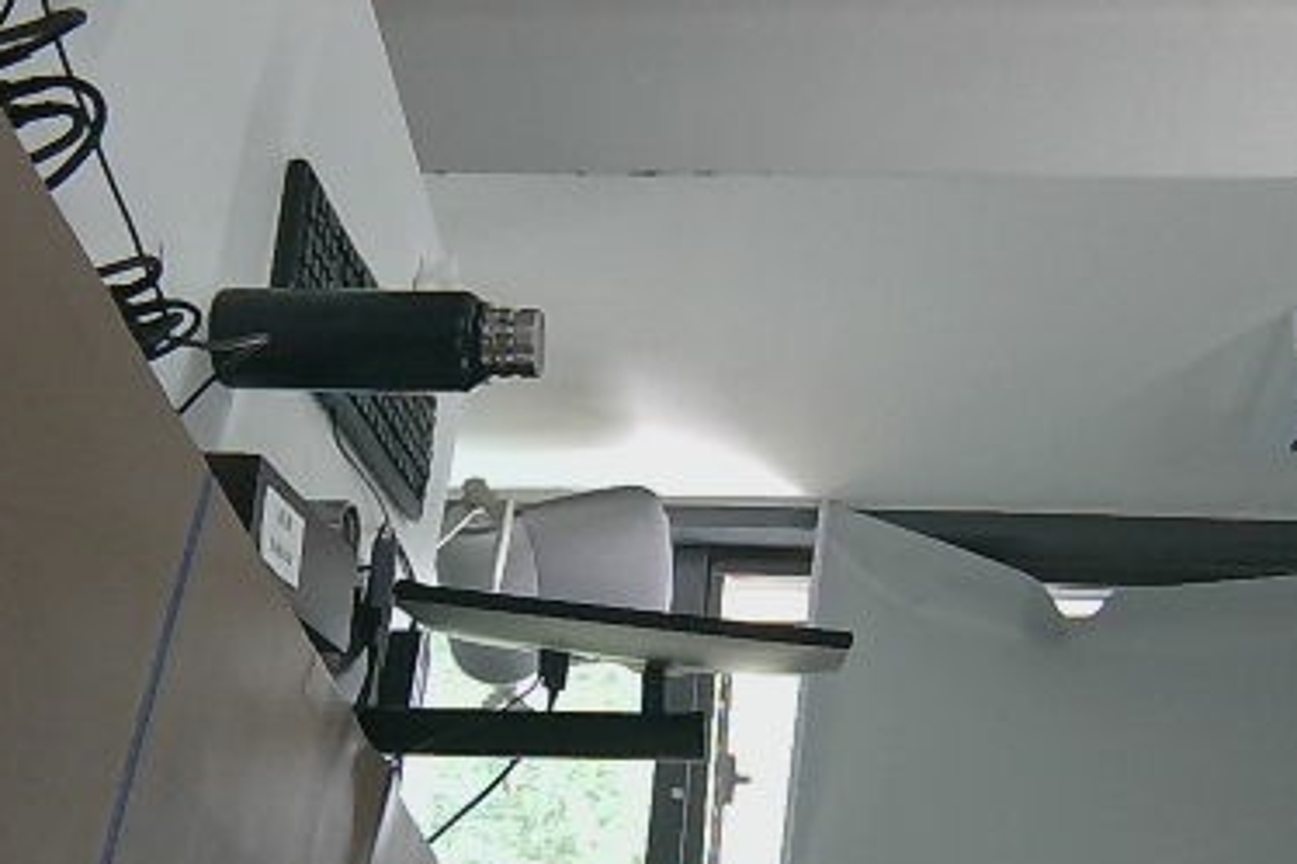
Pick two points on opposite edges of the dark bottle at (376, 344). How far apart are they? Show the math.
Real size ≈ 6.8 cm
Opposite edges: (376, 289), (376, 390)
Size in the image = 390 - 289 = 101 px
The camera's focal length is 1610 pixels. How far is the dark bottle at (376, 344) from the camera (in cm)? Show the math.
Depth = focal length * real size / size in the image = 1610 * 6.8 / 101 = 108.4 cm
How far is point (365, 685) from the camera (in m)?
1.37
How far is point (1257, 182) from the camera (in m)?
2.28
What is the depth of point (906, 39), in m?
2.43
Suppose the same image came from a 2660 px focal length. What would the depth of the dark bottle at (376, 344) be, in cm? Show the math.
Depth = focal length * real size / size in the image = 2660 * 6.8 / 101 = 179.1 cm
